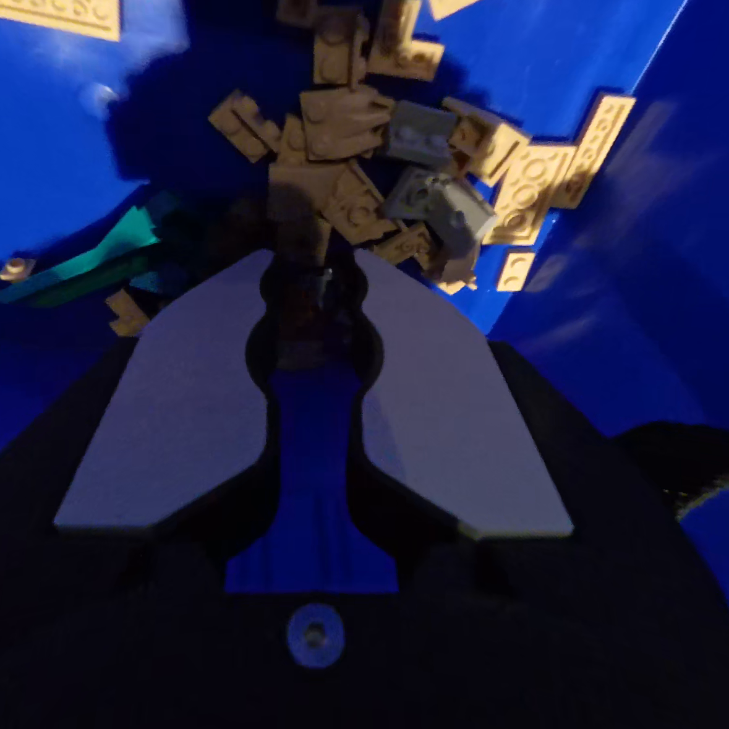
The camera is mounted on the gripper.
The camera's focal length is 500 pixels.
camera-to-pixel [44, 318] distance: 15.4 centimeters.
far object pixel [496, 209] vs pixel [501, 82]: Pixel [496, 209].
farther item, pixel [566, 545] vs pixel [7, 31]: Pixel [7, 31].
pixel [189, 485] depth from viewpoint: 6.9 centimeters.
lens-to-pixel [515, 673] distance: 5.4 centimeters.
straight-line distance pixel [515, 673] to pixel [7, 31]: 13.8 centimeters.
